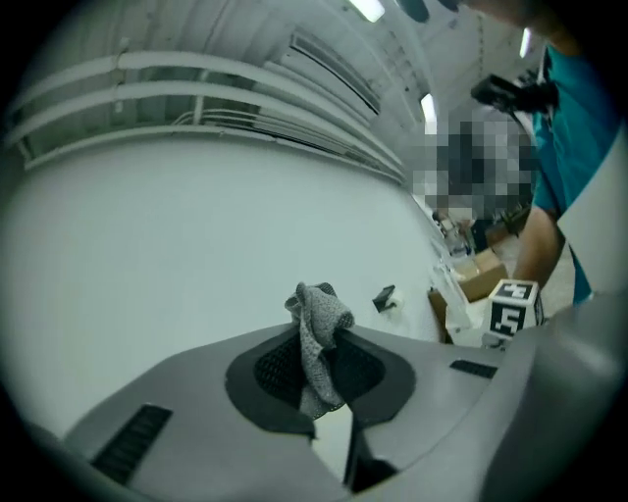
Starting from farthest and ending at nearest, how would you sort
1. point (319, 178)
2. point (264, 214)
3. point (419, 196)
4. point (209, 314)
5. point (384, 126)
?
point (419, 196), point (384, 126), point (319, 178), point (264, 214), point (209, 314)

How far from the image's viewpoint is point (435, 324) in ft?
3.962

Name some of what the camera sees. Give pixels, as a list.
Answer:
- grey cloth (316, 318)

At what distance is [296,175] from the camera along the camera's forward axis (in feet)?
3.537

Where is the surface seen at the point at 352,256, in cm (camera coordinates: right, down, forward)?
(25.8, 3.2, 95.4)

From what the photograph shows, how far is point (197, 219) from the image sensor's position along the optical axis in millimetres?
516

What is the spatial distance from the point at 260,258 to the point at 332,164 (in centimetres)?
153.7

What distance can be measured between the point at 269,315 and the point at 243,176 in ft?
2.494

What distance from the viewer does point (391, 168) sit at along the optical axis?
8.076 feet

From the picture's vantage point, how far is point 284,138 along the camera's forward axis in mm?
1156

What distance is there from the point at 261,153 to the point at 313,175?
471 mm

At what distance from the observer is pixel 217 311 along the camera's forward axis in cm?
41.8

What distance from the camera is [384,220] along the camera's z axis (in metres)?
1.621

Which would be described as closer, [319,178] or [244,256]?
[244,256]

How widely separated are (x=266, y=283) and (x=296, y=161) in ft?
3.734

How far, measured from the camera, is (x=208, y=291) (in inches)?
16.94

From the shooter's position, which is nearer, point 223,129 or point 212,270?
point 212,270

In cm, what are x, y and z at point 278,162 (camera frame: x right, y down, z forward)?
(-27.4, -69.7, 103.8)
